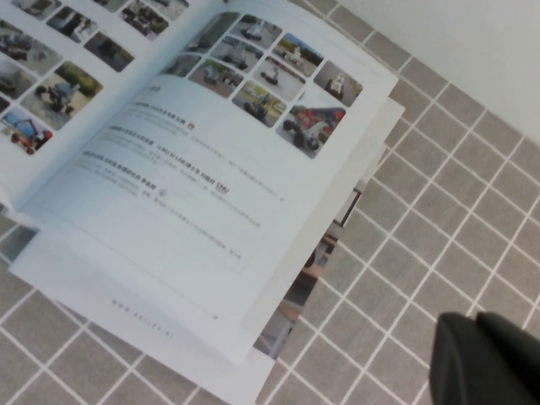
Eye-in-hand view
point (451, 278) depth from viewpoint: 19.2 inches
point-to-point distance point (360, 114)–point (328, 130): 1.4 inches
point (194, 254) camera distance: 14.7 inches
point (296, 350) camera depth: 17.0 inches
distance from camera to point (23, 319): 15.6 inches
